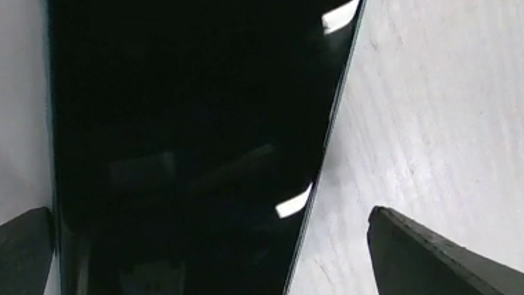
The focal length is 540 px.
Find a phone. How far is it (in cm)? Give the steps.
Location: (207, 80)
Opposite edges: (51, 86), (341, 86)
Apparent span = 341 − 51 = 290 px
True span ≈ 7.0 cm
Distance = focal length × true span / apparent span = 540 × 7.0 / 290 = 13.0 cm
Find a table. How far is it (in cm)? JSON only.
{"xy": [516, 24], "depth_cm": 14.2}
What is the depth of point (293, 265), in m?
0.168
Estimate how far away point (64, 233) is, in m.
0.148
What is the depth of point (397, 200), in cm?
16.8
